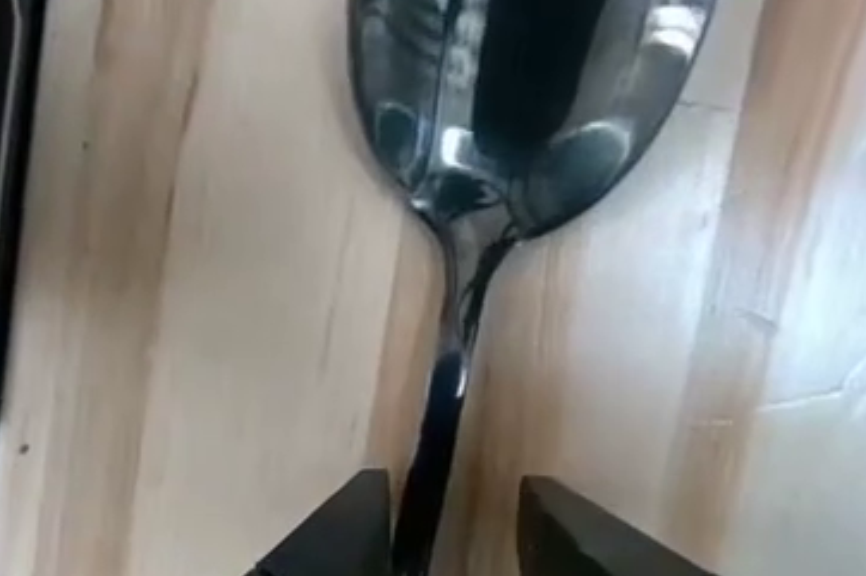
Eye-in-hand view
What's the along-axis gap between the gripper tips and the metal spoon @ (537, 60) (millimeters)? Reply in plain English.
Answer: The forward distance from the fingertips along the gripper's axis to the metal spoon @ (537, 60) is 6 millimeters.
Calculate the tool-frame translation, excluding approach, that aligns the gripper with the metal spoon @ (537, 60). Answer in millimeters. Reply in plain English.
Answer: To center the metal spoon @ (537, 60) on the tool axis, the gripper moves 8 millimeters to the right and 58 millimeters up.
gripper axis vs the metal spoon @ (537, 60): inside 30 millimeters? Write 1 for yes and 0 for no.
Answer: 0
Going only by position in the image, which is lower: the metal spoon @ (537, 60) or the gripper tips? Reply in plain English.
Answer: In the image, the gripper tips appear lower than the metal spoon @ (537, 60).
